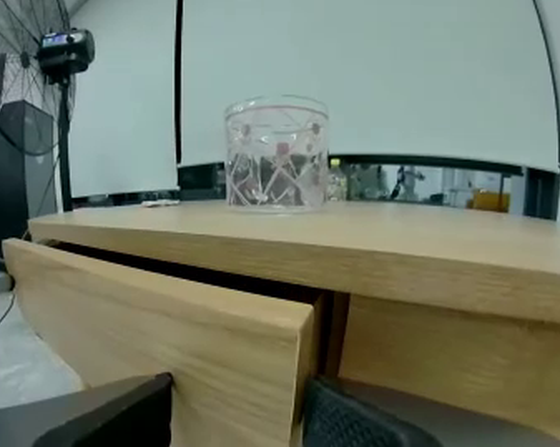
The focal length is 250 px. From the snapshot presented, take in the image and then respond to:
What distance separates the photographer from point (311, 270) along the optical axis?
83mm

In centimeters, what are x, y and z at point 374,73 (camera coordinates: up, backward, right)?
(57.8, -91.4, 37.5)

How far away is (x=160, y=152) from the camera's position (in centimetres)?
136.3

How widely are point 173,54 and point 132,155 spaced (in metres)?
0.68

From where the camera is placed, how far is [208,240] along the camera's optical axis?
0.316 feet

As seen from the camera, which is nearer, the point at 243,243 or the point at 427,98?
the point at 243,243

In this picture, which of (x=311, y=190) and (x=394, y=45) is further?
(x=394, y=45)

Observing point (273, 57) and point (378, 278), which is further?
point (273, 57)

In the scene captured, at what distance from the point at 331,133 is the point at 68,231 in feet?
3.28

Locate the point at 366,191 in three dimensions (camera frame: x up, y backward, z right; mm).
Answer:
(144, -1130, 387)

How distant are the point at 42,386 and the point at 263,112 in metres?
0.79

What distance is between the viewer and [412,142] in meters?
0.90

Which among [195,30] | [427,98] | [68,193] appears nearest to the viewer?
[68,193]

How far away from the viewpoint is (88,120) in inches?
64.85

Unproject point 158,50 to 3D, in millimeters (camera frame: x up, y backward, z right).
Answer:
(1084, -1294, -691)

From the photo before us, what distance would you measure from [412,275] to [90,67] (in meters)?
2.57

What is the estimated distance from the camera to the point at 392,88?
2.941 ft

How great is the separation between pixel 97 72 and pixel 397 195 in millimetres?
2265

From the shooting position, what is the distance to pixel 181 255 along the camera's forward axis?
10.2cm

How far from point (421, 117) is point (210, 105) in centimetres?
94.3

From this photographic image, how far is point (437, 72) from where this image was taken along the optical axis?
82.5 centimetres

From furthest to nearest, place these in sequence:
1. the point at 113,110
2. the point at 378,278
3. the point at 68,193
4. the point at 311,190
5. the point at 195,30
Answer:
the point at 113,110 > the point at 195,30 > the point at 68,193 > the point at 311,190 > the point at 378,278

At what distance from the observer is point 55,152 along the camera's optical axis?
1228 millimetres
